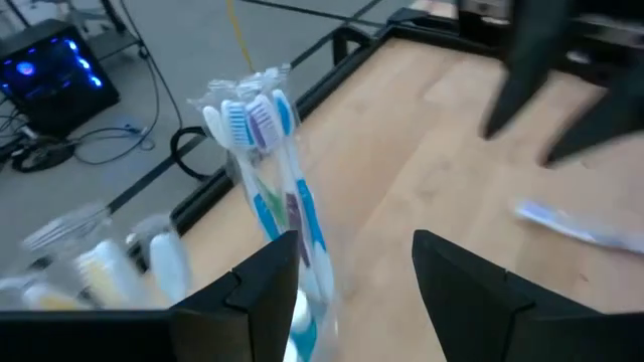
Estimate how far the toothbrush near (283,105) sits to the left or right of the gripper tips. (Unit: millimetres) No need to be exact. 34 millimetres to the left, approximately.
The toothbrush near (283,105): how far in front of the fingers, along the direction the hand points? (Unit: millimetres) No need to be exact. The toothbrush near (283,105): 93 millimetres.
